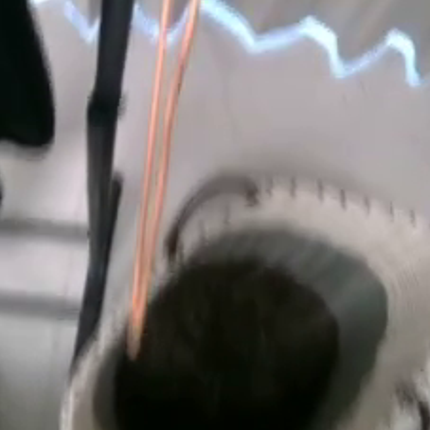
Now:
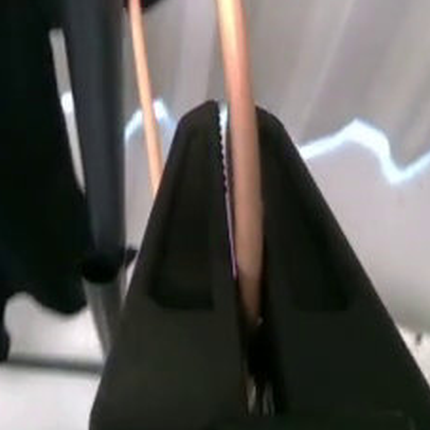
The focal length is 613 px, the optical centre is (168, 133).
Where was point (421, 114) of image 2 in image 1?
[366, 14]
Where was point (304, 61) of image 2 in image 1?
out of view
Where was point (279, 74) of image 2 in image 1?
out of view
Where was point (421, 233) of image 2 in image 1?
[357, 123]
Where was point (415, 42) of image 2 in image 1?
out of view
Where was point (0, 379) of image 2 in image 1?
out of view
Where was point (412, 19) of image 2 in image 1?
out of view
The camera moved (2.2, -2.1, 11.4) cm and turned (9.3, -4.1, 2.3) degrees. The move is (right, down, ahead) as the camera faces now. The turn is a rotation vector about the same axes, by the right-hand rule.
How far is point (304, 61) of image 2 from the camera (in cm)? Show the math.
Same point in image 1: out of view, so can't triangulate
Depth ≈ 105.8 cm
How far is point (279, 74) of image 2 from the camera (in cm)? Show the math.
Same point in image 1: out of view, so can't triangulate
Depth ≈ 110.6 cm
